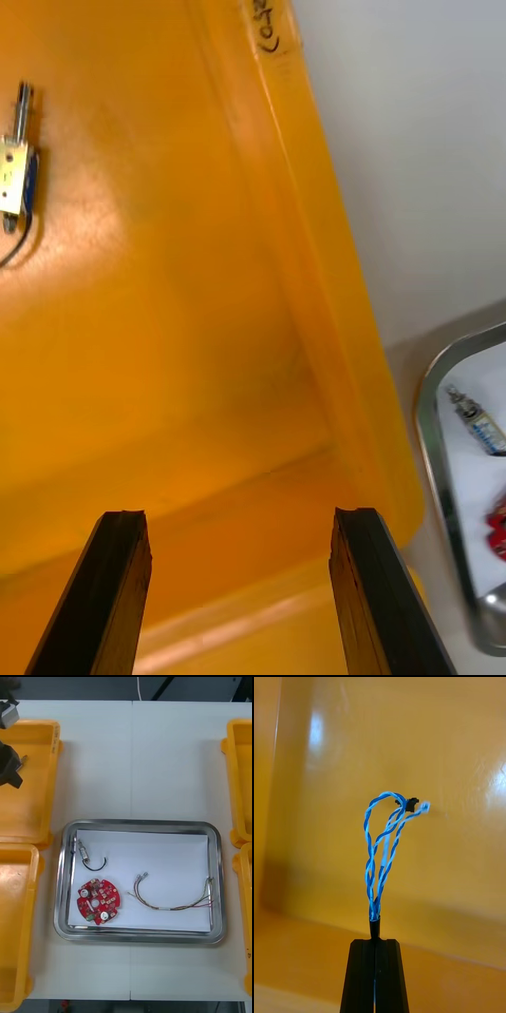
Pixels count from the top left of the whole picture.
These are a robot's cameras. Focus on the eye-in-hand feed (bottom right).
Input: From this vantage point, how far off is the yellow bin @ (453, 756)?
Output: Roughly 146 mm.
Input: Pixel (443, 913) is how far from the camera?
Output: 180 mm or so.
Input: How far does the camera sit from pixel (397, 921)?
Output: Depth: 185 mm.
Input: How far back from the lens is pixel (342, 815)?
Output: I'd estimate 163 mm.
